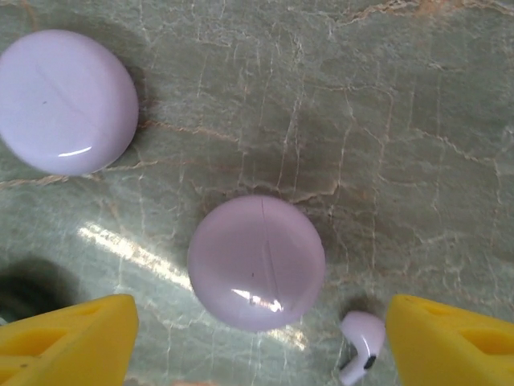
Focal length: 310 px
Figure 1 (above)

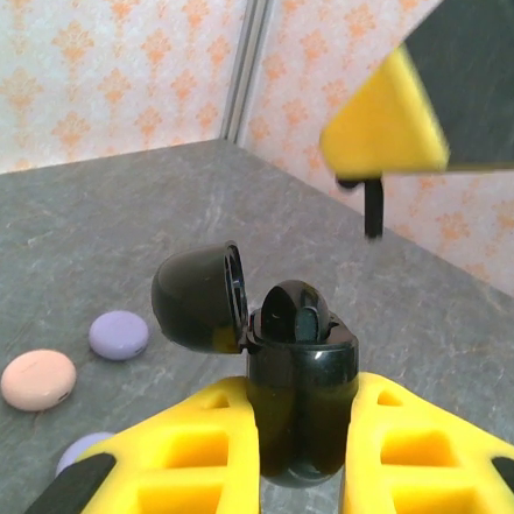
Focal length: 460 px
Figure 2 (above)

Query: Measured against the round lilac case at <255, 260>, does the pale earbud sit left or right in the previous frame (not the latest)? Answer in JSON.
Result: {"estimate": "right"}
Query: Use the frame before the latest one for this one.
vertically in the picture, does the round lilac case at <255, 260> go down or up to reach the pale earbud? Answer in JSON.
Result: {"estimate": "down"}
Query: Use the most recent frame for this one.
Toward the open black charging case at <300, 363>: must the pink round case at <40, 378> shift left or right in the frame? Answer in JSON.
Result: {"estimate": "right"}
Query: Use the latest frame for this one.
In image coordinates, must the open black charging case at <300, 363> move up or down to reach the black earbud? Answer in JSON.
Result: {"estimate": "up"}
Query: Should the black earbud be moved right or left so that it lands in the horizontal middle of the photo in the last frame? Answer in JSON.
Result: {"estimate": "left"}
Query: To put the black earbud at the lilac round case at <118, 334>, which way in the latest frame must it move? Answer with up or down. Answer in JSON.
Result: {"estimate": "down"}
